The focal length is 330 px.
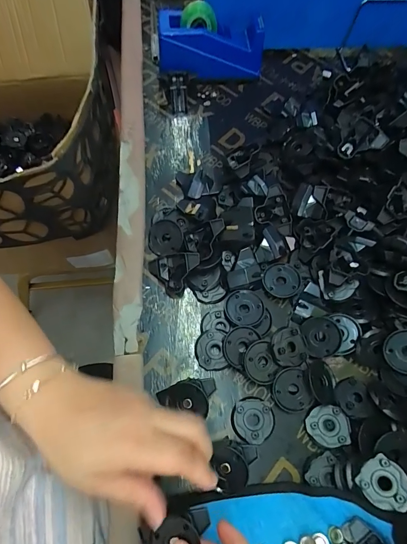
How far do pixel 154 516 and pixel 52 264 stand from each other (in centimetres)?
49.9

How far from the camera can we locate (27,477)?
0.820 feet

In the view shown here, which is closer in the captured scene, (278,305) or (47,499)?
(47,499)

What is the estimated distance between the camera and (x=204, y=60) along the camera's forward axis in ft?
1.586

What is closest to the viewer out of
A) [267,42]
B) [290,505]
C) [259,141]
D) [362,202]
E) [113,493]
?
[113,493]

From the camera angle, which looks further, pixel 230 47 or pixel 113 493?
pixel 230 47

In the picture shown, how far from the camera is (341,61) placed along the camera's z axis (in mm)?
550

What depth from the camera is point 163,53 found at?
18.67 inches

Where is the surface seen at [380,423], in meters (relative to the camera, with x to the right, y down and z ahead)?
(0.170, 0.146, 0.317)

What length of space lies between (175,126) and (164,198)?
0.123 metres

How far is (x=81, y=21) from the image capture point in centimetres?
68.0

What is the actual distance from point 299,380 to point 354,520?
4.90 inches

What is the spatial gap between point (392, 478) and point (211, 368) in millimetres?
181

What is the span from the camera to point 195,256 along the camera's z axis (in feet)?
1.201

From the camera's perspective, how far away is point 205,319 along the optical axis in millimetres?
362

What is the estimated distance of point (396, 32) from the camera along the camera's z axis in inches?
20.78

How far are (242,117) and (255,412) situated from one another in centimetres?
39.2

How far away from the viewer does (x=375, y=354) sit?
0.348 metres

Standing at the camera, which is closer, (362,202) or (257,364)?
(257,364)

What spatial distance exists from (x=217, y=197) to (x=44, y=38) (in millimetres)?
612

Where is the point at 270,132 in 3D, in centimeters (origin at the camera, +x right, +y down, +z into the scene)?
(8.8, -18.4, 45.5)

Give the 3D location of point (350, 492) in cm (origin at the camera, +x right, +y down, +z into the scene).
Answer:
(12.8, 19.3, 28.5)

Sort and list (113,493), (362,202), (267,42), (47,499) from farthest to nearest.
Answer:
(267,42) → (362,202) → (47,499) → (113,493)
